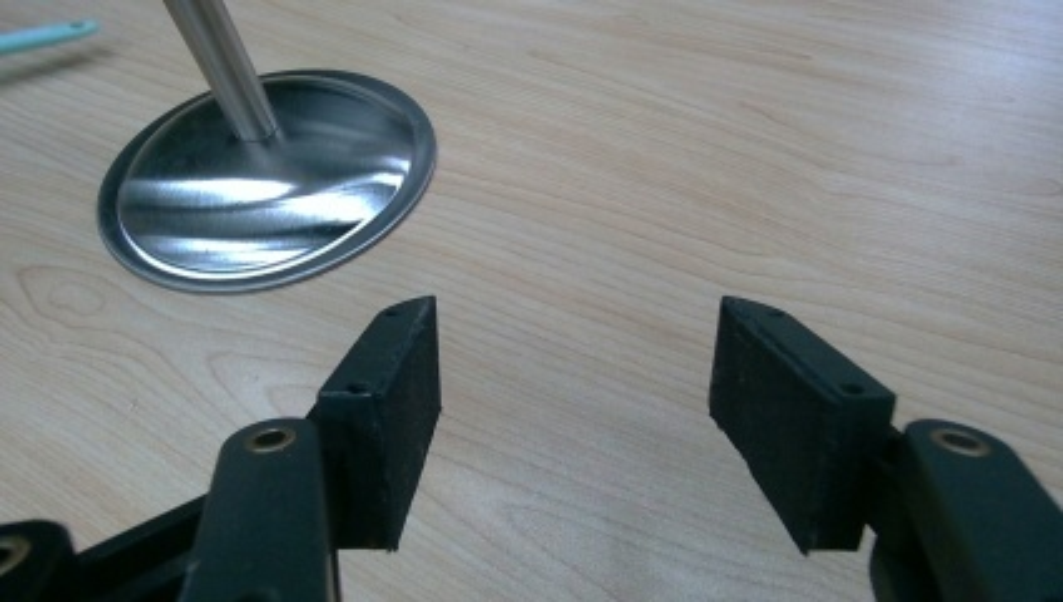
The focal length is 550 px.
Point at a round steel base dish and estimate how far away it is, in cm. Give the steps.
Location: (234, 216)
Endpoints: (101, 235), (428, 130)
Span in pixels = sqrt((428 - 101)^2 + (235 - 130)^2) = 343 px
Actual span ≈ 14.2 cm
Depth = focal length * actual span / span in pixels = 550 * 14.2 / 343 = 22.8 cm
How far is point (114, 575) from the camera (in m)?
0.060
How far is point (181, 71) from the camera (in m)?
0.295
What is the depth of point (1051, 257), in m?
0.210
